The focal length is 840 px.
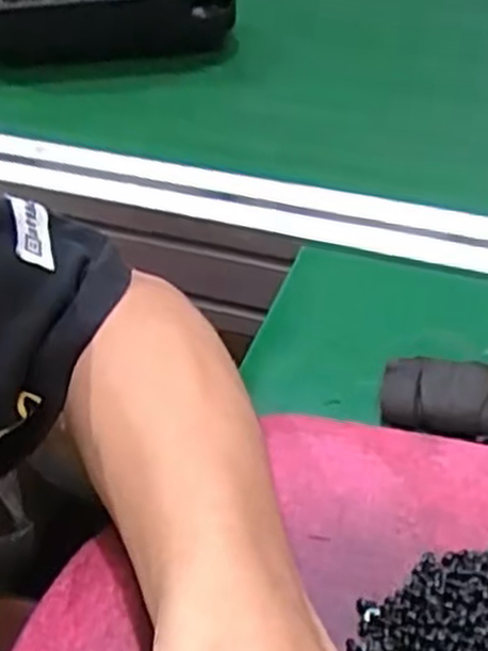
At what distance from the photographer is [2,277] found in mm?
310

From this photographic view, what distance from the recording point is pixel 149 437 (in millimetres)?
254

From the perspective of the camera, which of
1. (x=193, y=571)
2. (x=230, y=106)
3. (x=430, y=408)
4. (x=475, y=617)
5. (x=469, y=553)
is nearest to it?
(x=193, y=571)

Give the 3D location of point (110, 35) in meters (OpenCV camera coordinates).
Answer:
(-0.088, -0.187, 0.570)

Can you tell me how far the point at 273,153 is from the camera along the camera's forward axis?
480 mm

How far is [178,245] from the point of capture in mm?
472

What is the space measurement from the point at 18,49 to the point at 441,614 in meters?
0.480

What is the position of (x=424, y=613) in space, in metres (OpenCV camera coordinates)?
(0.058, 0.093, 0.265)

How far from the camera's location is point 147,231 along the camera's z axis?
1.555 feet

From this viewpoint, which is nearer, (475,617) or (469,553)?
(475,617)

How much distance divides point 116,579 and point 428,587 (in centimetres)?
10.9

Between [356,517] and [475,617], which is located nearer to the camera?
[475,617]

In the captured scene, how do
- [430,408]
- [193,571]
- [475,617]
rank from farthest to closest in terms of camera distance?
[430,408], [475,617], [193,571]

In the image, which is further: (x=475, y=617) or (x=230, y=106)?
(x=230, y=106)

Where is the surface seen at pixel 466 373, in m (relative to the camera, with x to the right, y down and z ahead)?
(0.087, 0.020, 0.334)

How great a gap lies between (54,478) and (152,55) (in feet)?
2.083

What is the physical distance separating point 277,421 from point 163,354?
0.063 meters

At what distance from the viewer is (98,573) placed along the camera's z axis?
297mm

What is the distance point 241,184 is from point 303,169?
0.117 ft

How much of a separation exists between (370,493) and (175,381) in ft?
0.283

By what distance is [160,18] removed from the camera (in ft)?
1.832

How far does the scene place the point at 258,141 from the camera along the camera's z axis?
48.4cm

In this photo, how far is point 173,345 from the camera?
0.303 metres
